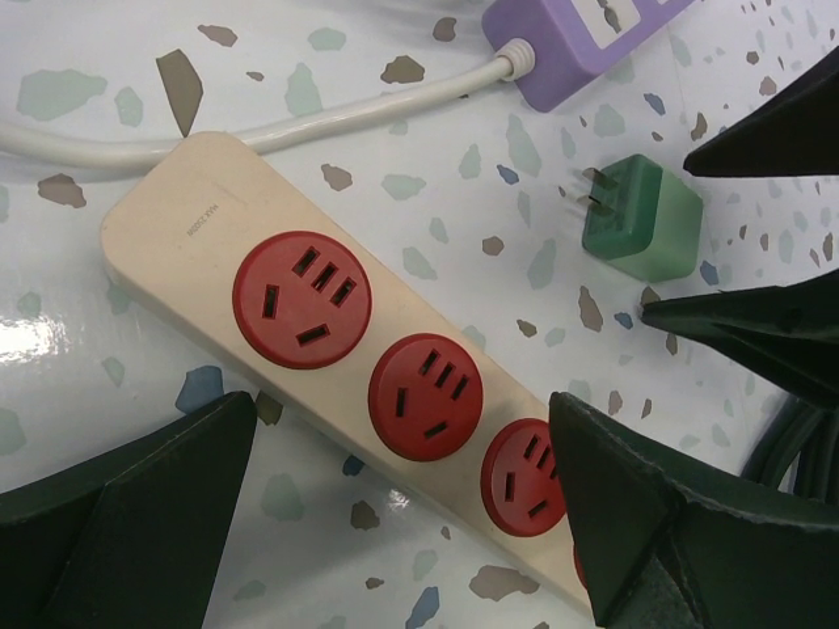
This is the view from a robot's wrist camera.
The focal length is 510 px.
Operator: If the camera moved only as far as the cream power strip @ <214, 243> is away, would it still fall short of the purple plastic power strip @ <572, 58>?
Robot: Yes.
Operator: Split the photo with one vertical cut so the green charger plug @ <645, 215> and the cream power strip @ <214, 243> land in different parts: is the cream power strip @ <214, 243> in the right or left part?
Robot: Left.
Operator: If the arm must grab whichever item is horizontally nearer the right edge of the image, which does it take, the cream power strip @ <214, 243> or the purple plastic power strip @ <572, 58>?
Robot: The purple plastic power strip.
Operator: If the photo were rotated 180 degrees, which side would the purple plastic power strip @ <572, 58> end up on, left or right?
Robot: Left.
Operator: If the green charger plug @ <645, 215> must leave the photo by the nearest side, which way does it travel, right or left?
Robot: Right.
